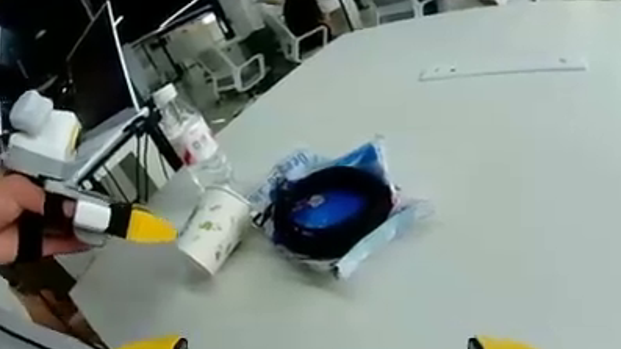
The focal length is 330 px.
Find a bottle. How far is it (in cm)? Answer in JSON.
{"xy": [186, 132], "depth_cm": 40.8}
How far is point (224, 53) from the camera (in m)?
2.940
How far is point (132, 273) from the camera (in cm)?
40.1
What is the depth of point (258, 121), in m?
0.672
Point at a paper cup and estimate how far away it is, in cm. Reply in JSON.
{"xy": [211, 233], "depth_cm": 31.2}
